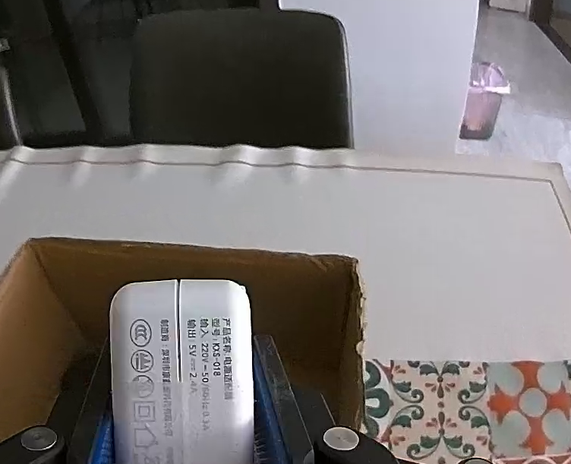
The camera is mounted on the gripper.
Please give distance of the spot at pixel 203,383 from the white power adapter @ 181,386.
roughly 4 millimeters
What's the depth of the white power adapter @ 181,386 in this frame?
roughly 83 millimeters
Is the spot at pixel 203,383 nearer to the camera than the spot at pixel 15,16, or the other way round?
the spot at pixel 203,383
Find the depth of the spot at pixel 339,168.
roughly 583 millimeters
